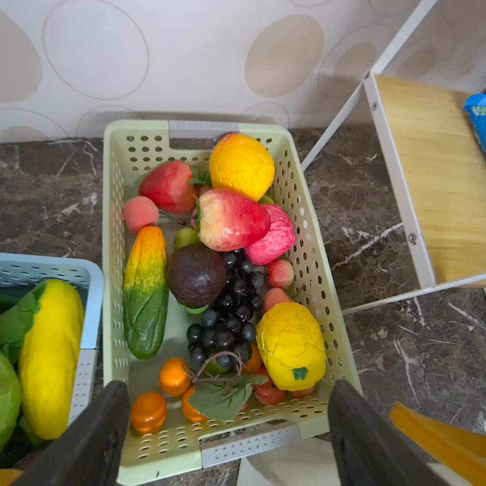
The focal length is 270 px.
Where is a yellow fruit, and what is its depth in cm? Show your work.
Pixel: (291, 346)
Endpoints: (261, 356), (322, 336)
Size in pixels = √((322 − 261)² + (356 − 336)²) = 64 px
Real size ≈ 5.8 cm
Distance = focal length × real size ÷ size in pixels = 270 × 5.8 ÷ 64 = 24.5 cm
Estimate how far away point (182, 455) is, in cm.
19.6
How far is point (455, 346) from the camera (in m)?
0.367
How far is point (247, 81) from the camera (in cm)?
37.0
